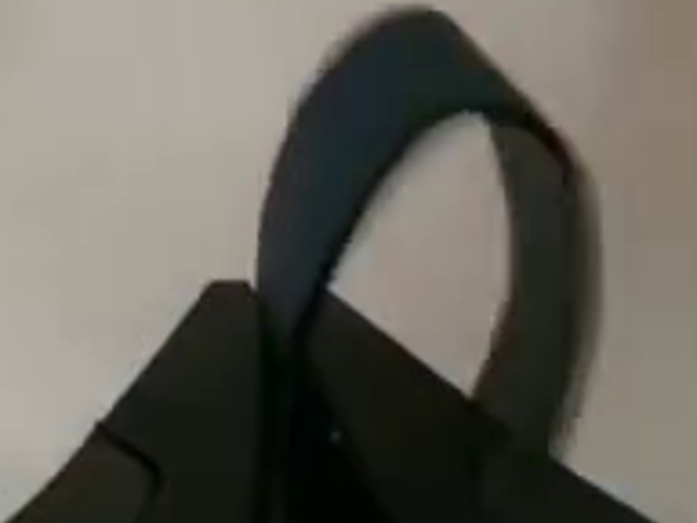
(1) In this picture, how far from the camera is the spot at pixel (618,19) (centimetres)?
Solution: 14.9 centimetres
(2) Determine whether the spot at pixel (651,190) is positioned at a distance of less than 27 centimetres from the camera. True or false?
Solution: true
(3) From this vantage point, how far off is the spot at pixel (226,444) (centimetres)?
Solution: 7.4 centimetres
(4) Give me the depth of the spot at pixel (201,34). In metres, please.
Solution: 0.159 metres
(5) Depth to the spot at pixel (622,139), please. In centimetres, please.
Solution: 15.2 centimetres
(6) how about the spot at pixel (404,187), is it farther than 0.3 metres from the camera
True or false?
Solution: false
